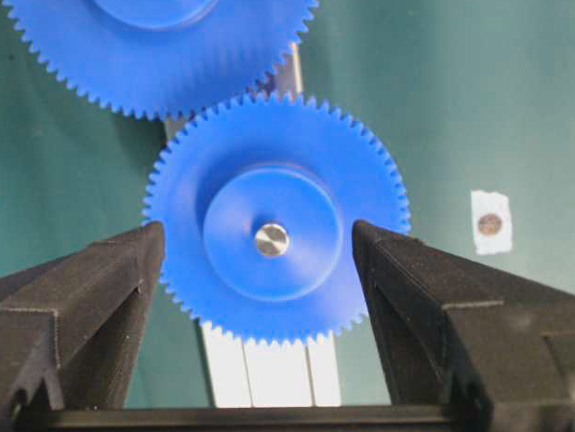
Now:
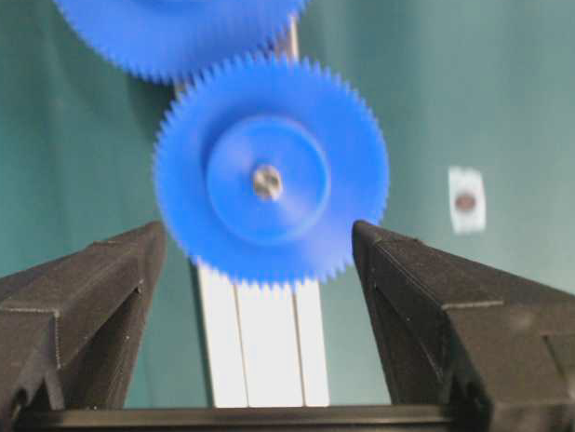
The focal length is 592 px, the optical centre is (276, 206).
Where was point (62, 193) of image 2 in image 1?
[53, 230]
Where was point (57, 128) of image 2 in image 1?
[41, 162]
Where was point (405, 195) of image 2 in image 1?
[423, 220]
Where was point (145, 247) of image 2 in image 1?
on the gripper
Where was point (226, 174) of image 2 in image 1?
[226, 231]
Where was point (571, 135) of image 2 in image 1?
out of view
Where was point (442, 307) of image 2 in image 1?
on the gripper
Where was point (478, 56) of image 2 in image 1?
[502, 67]
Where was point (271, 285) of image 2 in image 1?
[280, 340]
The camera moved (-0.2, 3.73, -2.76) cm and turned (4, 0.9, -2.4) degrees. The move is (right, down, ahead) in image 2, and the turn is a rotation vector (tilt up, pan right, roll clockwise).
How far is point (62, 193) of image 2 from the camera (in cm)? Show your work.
In image 1: (53, 230)
Lens distortion: small
Without the rotation = (53, 230) rotated by (-4, -0.9, 2.4) degrees = (40, 262)
Disparity in y = 262 - 193 = 69 px
Pixels from centre = 262 - 206 = 56 px
Depth = (focal length × move down - pixels from centre × move ahead) / disparity = (592 × 3.73 - 56 × (-2.76)) / 69 = (2208.16 - (-154.56)) / 69 = 2362.72 / 69 = 34.2 cm
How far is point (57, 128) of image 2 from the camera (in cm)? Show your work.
In image 1: (41, 162)
Lens distortion: small
Without the rotation = (41, 162) rotated by (-4, -0.9, 2.4) degrees = (32, 193)
Disparity in y = 193 - 128 = 65 px
Pixels from centre = 193 - 206 = -13 px
Depth = (focal length × move down - pixels from centre × move ahead) / disparity = (592 × 3.73 - (-13) × (-2.76)) / 65 = (2208.16 - 35.88) / 65 = 2172.28 / 65 = 33.4 cm
